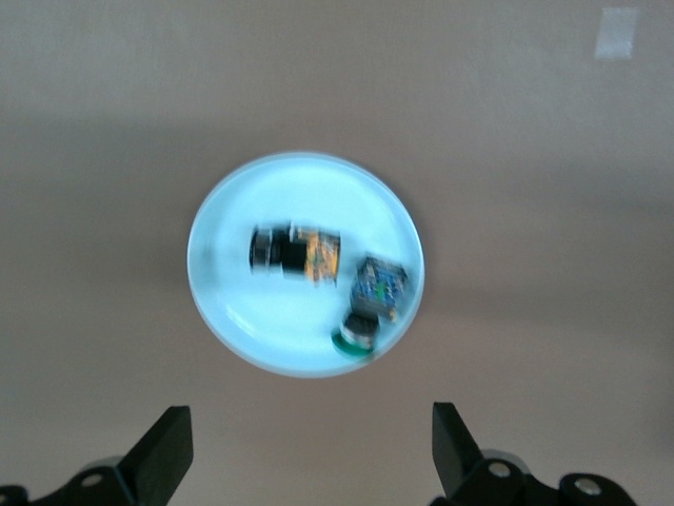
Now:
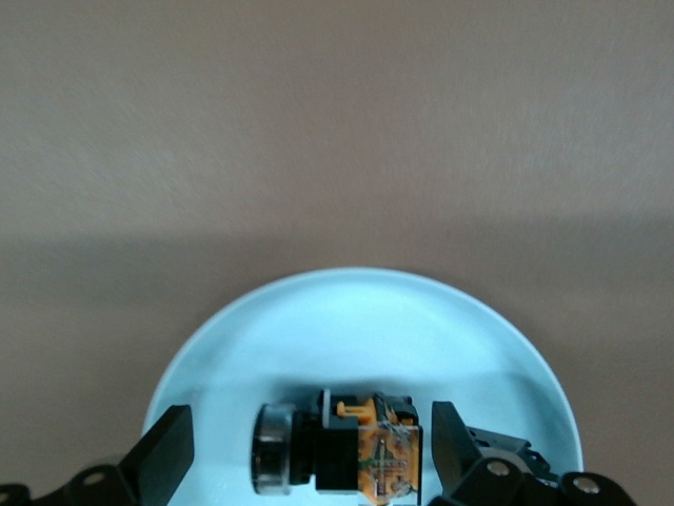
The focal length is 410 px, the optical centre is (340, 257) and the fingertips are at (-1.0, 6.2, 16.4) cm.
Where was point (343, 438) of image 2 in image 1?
[299, 248]
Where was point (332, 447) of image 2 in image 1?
[293, 251]
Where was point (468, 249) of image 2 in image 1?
[382, 152]
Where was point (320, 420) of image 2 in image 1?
[288, 238]
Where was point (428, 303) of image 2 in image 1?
[355, 180]
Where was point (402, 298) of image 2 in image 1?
[341, 176]
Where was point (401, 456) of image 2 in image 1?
[328, 259]
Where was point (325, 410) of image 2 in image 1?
[291, 232]
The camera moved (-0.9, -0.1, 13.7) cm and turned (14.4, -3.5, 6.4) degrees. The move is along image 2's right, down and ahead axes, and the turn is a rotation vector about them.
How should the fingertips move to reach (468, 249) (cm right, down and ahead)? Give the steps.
Match in image 1: (382, 152)
Lens distortion: small
With the camera's turn undone = (382, 152) rotated by (-14.4, 3.5, -6.4) degrees = (400, 251)
Parallax in x = 400 - 468 = -68 px
Pixels from centre = 400 - 340 = 60 px
Depth = (focal length * move right - pixels from centre * move ahead) / parallax = (410 * (-0.9) - 60 * 13.7) / (-68) = (-369 - 822) / (-68) = -1191 / (-68) = 17.5 cm
Right of the camera = (x - centre x) * depth / focal length = (468 - 340) * 17.5 / 410 = 5.5 cm
Down from the camera = (y - centre y) * depth / focal length = (249 - 257) * 17.5 / 410 = -0.3 cm
From the fingertips = (right, down, depth) - fingertips = (5.5, -0.3, 17.5) - (-1.0, 6.2, 16.4) = (6.5, -6.5, 1.1) cm
Between the fingers? no
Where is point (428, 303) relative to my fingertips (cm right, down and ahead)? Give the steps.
Match in image 1: (355, 180)
Lens distortion: small
With the camera's turn undone = (355, 180) rotated by (-14.4, 3.5, -6.4) degrees = (377, 281)
Parallax in x = 377 - 428 = -51 px
Pixels from centre = 377 - 340 = 37 px
Depth = (focal length * move right - pixels from centre * move ahead) / parallax = (410 * (-0.9) - 37 * 13.7) / (-51) = (-369 - 506.9) / (-51) = -875.9 / (-51) = 17.2 cm
Right of the camera = (x - centre x) * depth / focal length = (428 - 340) * 17.2 / 410 = 3.7 cm
Down from the camera = (y - centre y) * depth / focal length = (303 - 257) * 17.2 / 410 = 1.9 cm
From the fingertips = (right, down, depth) - fingertips = (3.7, 1.9, 17.2) - (-1.0, 6.2, 16.4) = (4.7, -4.3, 0.8) cm
Between the fingers? no
